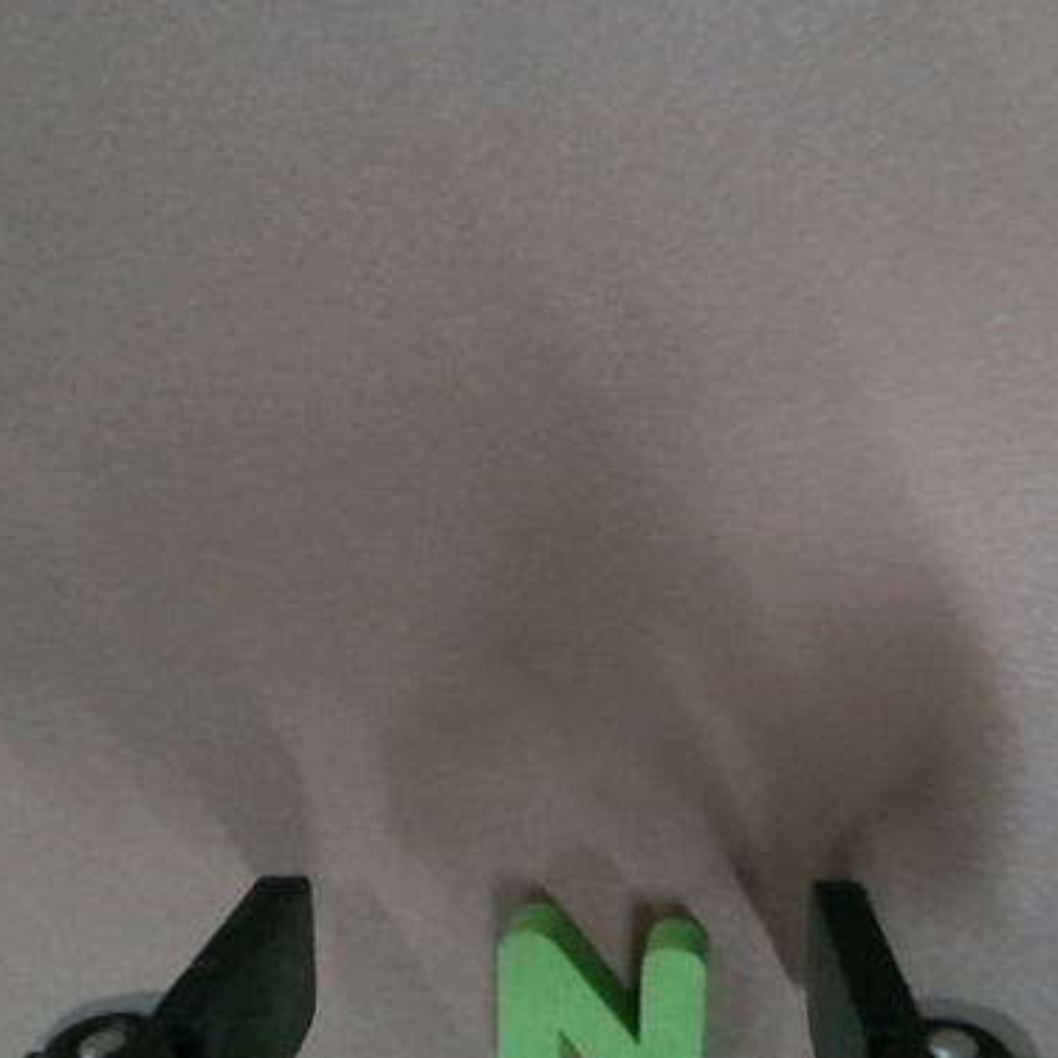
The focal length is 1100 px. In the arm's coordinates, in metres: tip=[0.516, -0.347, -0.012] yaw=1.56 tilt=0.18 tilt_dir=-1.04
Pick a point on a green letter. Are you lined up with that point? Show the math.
Green letter: at (565, 1002)
Spot straight below the gripper: (558, 961)
Gap right in the image ≈ 0.003 m
Gap up in the image ≈ -0.001 m
Image right, in the arm's axes = (cos(yaw), sin(yaw)) = (cos(1.56), sin(1.56)) = (0.011, 1.000)
Image up, in the arm's axes = (-sin(yaw), cos(yaw)) = (-1.000, 0.011)
Move = gap right × image right + gap up × image up = 0.003 × (0.011, 1.000) + (-0.001) × (-1.000, 0.011) = (0.001, 0.003) m
New position = tip + move = (0.516, -0.347) + (0.001, 0.003) = (0.517, -0.344) m
Distance to move = √(0.001² + 0.003²) = 0.003 m
Lined up (within 0.02 m)? 0.003 < 0.02, so yes
